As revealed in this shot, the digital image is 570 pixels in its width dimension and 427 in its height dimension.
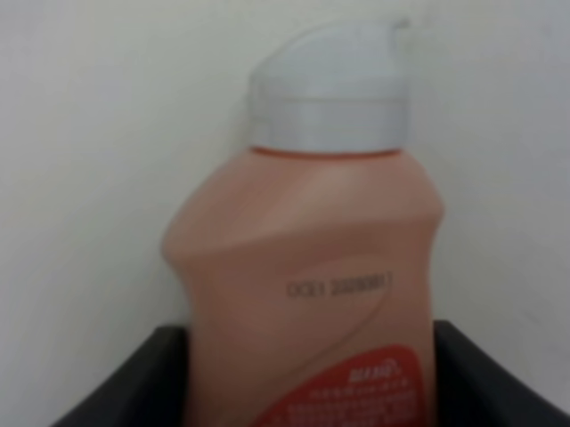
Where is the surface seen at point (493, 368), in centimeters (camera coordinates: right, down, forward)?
(3.7, 2.6, 9.4)

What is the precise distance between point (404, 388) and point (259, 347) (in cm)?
2.7

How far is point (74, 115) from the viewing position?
0.109 m

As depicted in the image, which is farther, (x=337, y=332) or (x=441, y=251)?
(x=441, y=251)

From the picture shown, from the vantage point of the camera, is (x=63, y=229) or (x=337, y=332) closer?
(x=337, y=332)

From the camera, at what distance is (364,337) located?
94 millimetres

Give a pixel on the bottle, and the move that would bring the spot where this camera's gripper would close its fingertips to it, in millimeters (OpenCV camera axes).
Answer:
(312, 266), offset (0, -22, -26)

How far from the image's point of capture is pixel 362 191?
0.096 meters

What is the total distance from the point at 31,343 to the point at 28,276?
0.017m

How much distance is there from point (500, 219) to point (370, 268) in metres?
0.049

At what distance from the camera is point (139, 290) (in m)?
0.122

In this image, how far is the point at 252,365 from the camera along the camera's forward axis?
0.306 ft

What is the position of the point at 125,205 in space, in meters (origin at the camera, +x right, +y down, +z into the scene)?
(-0.034, -0.003, 0.116)

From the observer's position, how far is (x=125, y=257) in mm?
120

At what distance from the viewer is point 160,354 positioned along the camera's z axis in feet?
0.335

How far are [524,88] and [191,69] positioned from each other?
0.071 metres

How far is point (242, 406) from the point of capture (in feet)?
0.308
